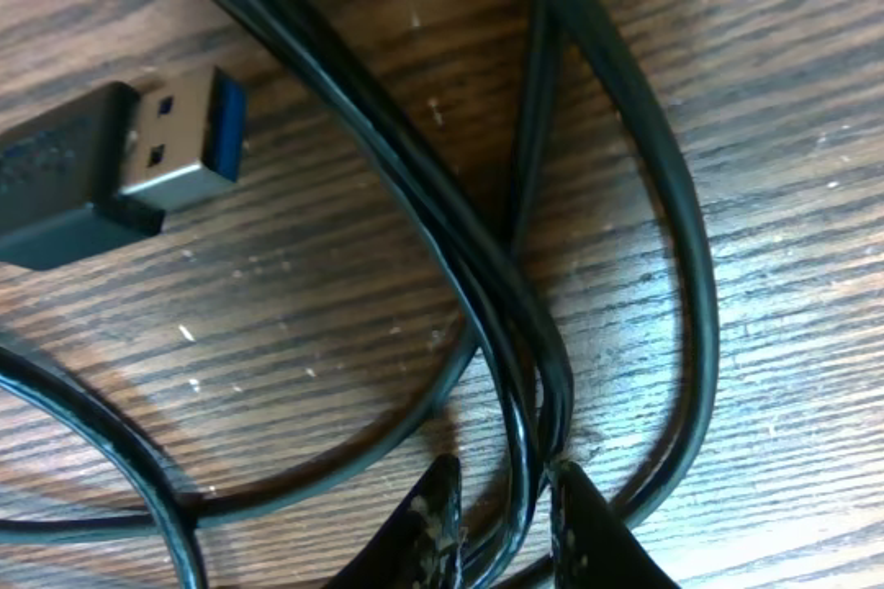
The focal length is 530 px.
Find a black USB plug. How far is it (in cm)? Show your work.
Pixel: (123, 156)
Endpoints: (88, 94), (136, 240)
Span in pixels = √((136 − 88)² + (240 − 94)²) = 154 px
Physical span ≈ 1.6 cm
Depth = focal length × physical span / span in pixels = 530 × 1.6 / 154 = 5.5 cm
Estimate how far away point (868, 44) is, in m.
0.06
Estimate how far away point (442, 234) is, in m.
0.07
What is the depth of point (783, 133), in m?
0.07
